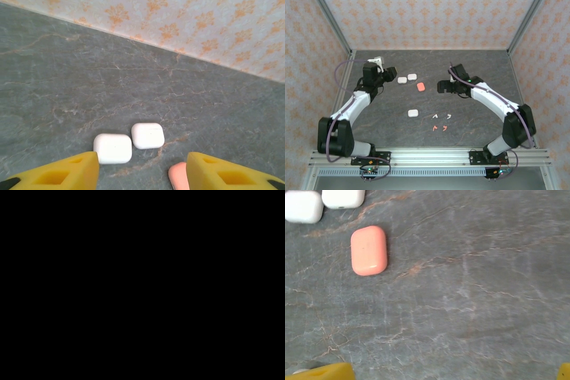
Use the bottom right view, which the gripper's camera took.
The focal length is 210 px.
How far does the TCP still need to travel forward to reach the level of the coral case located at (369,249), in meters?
About 0.17m
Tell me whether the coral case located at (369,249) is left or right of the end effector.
Left
